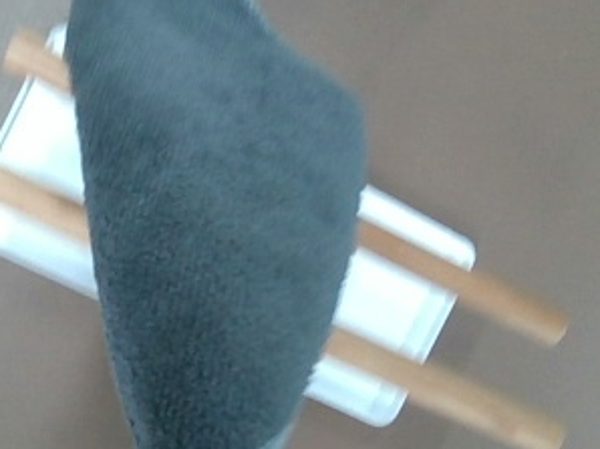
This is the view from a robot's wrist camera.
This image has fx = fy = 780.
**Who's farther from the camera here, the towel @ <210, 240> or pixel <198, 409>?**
The towel @ <210, 240>

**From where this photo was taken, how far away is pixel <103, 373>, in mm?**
373 mm

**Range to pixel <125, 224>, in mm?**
172 mm

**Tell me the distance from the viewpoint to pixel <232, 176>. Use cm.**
19.0 cm

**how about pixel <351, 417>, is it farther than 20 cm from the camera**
Yes

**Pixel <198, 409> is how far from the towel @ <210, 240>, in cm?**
4.1 cm

